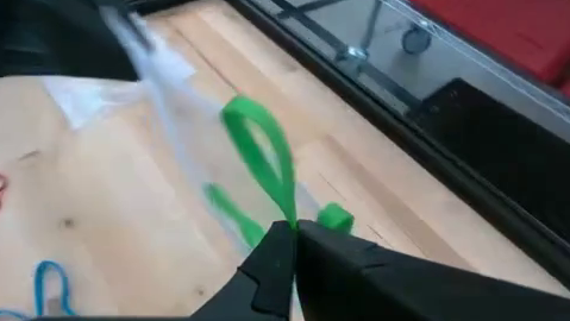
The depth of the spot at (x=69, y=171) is 35.2 cm.
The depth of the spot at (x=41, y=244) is 30.3 cm.
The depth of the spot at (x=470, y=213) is 38.2 cm.
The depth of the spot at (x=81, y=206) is 33.1 cm.
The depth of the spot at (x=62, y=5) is 12.4 cm.
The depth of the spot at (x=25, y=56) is 14.5 cm.
